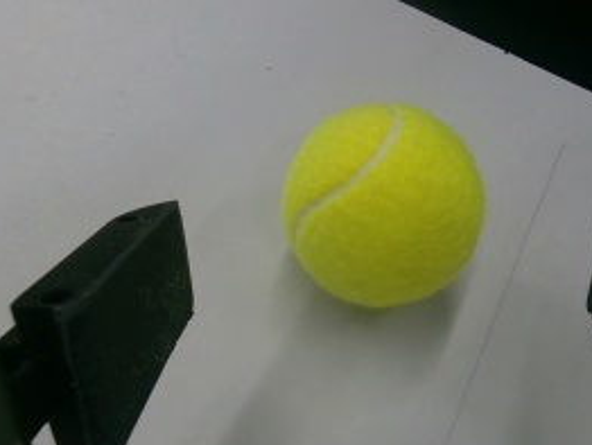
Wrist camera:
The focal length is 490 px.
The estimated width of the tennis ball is 2.4 inches.
